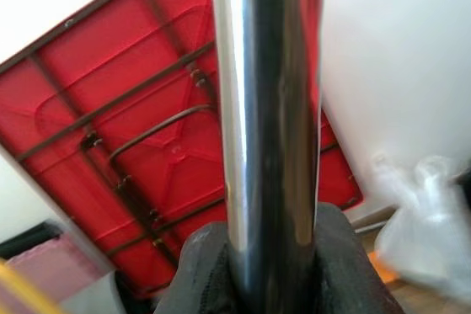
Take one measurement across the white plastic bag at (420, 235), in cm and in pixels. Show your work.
True span: about 25.3 cm
Edges: (377, 253), (468, 216)
Span in pixels = sqrt((468 - 377)^2 + (253 - 216)^2) = 98 px
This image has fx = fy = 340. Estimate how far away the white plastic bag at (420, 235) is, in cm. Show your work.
Depth = focal length * true span / span in pixels = 340 * 25.3 / 98 = 87.8 cm
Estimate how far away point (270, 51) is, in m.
0.06
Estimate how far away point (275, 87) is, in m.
0.06
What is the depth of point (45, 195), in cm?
103.9
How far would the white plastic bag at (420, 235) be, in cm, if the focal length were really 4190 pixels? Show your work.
Depth = focal length * true span / span in pixels = 4190 * 25.3 / 98 = 1081.7 cm
